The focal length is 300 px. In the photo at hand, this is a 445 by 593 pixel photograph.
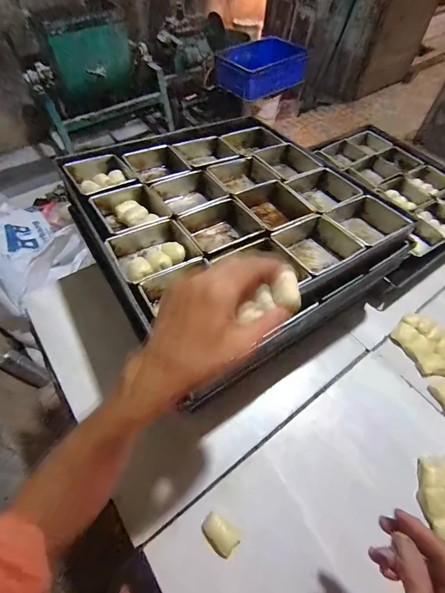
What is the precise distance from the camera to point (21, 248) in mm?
1517

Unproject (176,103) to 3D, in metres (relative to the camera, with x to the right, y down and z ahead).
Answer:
(-0.366, -1.550, 2.379)

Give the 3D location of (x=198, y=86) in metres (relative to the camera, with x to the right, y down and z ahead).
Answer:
(-0.193, -1.699, 2.392)

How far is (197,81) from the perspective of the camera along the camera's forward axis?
93.13 inches

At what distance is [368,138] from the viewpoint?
0.923 metres

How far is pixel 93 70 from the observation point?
197.2 centimetres

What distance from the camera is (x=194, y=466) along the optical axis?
0.457m

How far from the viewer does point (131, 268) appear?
1.375 feet

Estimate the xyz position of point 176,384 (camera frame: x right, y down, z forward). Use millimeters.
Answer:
(-35, 66, 223)

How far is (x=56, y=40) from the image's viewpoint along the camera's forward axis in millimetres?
1804

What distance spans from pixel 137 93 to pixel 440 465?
9.019 ft

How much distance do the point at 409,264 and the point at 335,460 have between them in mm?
442

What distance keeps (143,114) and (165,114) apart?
0.179 metres

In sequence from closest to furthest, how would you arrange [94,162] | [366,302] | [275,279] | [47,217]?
[275,279], [94,162], [366,302], [47,217]

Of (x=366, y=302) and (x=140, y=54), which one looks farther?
(x=140, y=54)

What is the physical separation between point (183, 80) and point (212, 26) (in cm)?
41.2

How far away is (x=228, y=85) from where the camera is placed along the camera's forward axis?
2179 millimetres

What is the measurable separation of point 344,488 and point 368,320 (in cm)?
31.0

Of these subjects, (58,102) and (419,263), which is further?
(58,102)

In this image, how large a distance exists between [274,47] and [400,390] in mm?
2595

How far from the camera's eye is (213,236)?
1.632 feet

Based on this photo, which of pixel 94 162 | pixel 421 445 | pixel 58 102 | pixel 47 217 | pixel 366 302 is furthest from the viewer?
pixel 58 102
